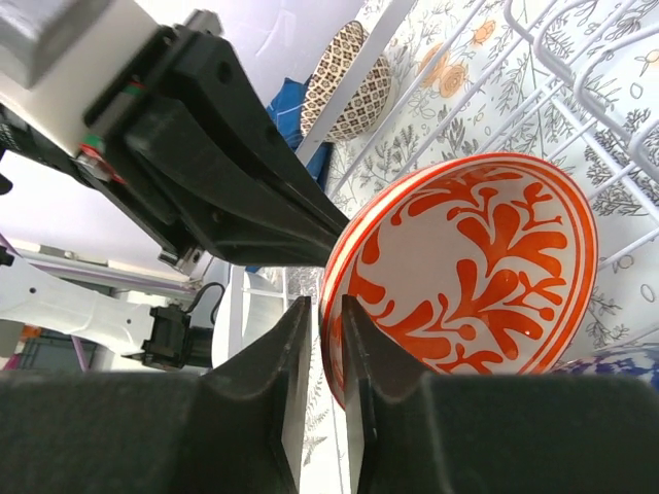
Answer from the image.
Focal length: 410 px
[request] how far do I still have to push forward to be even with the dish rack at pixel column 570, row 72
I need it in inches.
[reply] 5.6 inches ahead.
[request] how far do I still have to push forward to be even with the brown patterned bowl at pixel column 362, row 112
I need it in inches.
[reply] 9.7 inches ahead.
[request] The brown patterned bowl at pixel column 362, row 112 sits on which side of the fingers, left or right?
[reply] Right.
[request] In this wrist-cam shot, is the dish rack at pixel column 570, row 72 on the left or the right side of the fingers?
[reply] I'm going with right.
